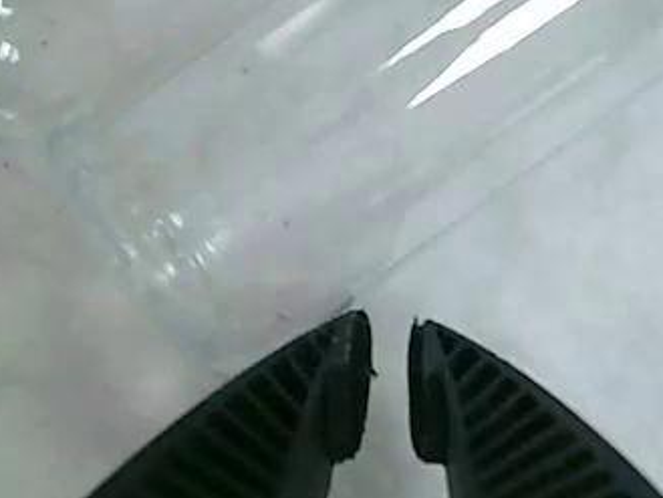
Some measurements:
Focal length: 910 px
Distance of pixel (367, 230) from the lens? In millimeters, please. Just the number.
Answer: 147
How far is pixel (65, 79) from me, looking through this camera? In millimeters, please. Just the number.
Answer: 155
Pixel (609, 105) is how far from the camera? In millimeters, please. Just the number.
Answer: 142
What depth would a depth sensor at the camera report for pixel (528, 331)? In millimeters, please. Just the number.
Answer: 143
